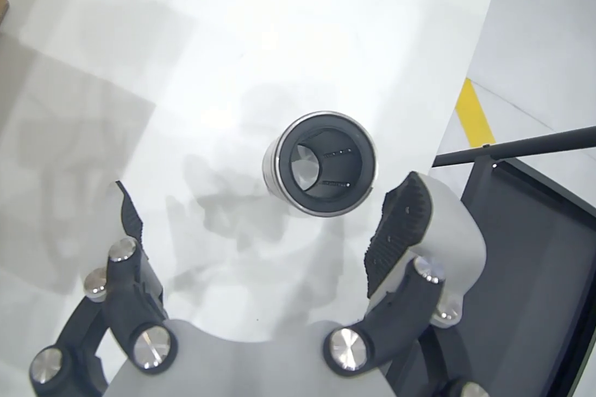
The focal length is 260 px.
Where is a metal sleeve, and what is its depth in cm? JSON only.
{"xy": [323, 165], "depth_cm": 17.9}
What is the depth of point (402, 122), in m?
0.197
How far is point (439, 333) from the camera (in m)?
0.069
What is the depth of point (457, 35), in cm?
20.2
